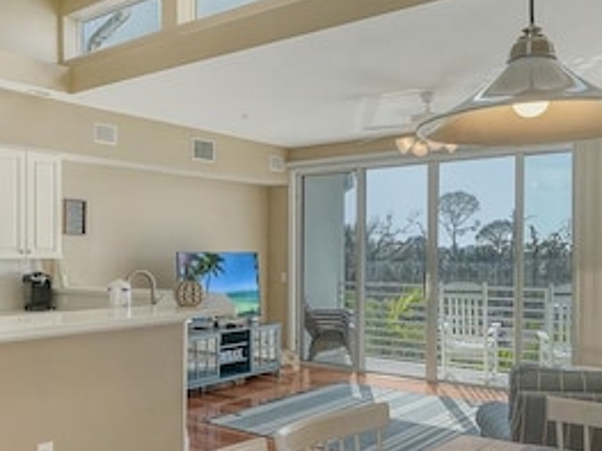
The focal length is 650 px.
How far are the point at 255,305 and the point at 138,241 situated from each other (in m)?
1.53

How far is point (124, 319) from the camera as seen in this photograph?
307 centimetres

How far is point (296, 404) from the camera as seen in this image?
565 centimetres

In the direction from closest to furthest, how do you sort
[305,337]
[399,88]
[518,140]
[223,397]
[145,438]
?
1. [518,140]
2. [145,438]
3. [399,88]
4. [223,397]
5. [305,337]

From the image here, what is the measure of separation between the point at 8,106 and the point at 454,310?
455cm

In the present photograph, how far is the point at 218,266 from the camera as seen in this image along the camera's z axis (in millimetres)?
6648

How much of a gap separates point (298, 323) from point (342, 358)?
68 cm

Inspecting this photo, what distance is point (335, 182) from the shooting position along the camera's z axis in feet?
25.1

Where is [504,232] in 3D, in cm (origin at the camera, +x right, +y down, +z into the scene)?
(193, 8, 645)

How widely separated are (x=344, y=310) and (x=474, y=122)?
5.73m

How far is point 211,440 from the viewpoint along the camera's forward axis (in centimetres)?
455

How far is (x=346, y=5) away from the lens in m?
3.66

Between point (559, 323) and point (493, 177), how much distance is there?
4.96 feet

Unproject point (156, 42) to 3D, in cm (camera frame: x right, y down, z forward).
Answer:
(-100, -125, 449)

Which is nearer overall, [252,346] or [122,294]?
[122,294]

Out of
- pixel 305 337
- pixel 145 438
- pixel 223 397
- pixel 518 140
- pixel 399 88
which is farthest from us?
pixel 305 337

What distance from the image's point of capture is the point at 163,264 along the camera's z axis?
660 cm

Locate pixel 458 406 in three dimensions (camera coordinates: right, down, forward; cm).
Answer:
(134, 157, 567)

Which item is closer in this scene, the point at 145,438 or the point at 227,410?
the point at 145,438

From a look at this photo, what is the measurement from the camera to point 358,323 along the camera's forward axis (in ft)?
24.0

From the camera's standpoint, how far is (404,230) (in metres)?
7.10

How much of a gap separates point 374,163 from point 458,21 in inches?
145

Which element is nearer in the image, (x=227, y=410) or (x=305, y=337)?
(x=227, y=410)
